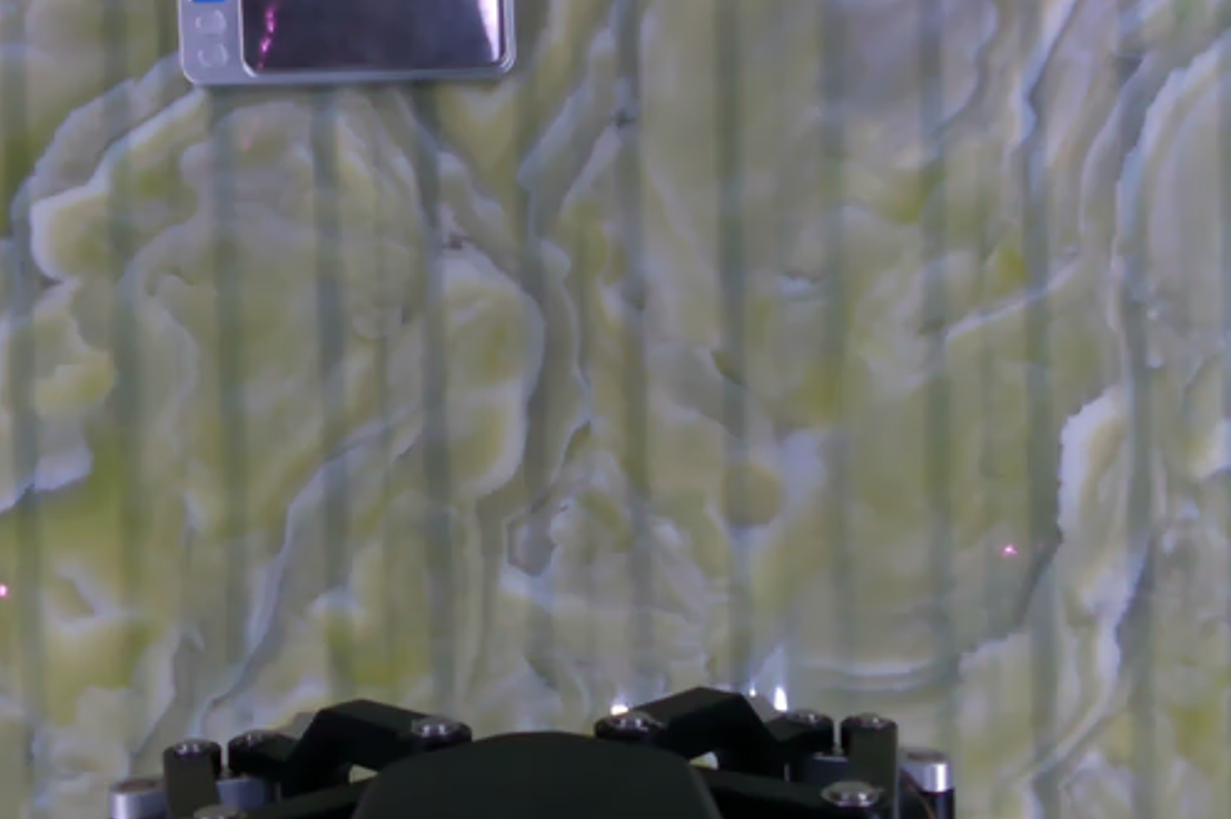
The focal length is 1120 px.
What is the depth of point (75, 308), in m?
0.44
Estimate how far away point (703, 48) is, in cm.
44.6
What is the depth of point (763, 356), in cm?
44.9
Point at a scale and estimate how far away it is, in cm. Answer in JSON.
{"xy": [291, 21], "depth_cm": 42.8}
